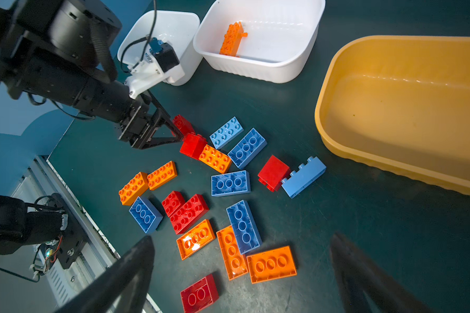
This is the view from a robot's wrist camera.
**Which way and how far, horizontally and vertically, to line the fingers up with the yellow tub at pixel (394,107)?**
9.4 inches right and 0.8 inches up

**How far away along the pointing direction is the yellow tub at pixel (394,107) from the gripper fingertips?**
8.1 inches

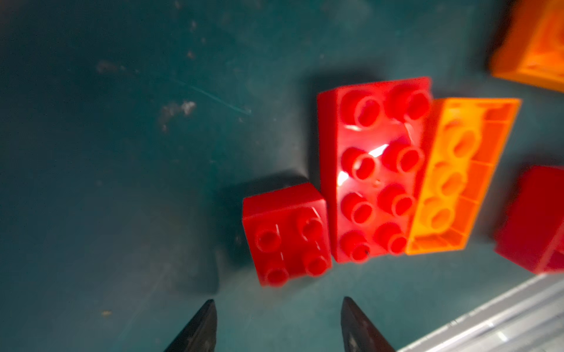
**Which way and how far, horizontally and vertically, to line the fingers up with the long red brick at pixel (376,167)?**
1.4 inches right and 2.4 inches up

